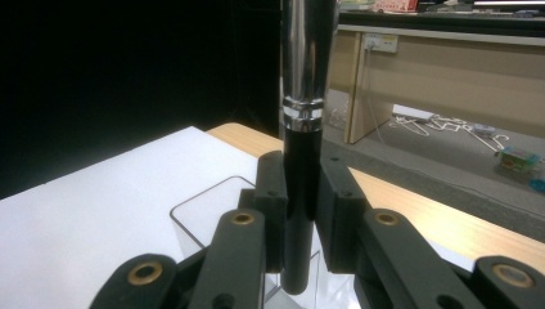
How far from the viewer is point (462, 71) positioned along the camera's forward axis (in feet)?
4.098

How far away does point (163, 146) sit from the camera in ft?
1.578

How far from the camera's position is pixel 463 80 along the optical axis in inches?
49.59

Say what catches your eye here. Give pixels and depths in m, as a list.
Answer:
- upright brush [302,160]: 0.076 m

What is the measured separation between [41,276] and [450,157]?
6.270 ft

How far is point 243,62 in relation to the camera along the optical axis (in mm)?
1292

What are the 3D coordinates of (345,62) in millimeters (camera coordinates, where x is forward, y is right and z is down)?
(1592, 416, -524)

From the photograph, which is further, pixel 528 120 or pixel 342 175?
pixel 528 120

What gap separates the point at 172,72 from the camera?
1019 mm

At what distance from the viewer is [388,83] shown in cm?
149.1

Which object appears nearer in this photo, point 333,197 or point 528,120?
point 333,197

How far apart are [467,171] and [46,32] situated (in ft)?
6.257

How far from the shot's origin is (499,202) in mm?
1335

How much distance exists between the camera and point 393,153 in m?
1.725

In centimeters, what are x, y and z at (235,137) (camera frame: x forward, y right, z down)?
(53.9, -7.0, -3.3)

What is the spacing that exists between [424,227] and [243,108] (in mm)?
1168

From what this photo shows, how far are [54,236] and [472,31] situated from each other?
1295 mm

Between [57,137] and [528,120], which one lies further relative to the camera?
[528,120]
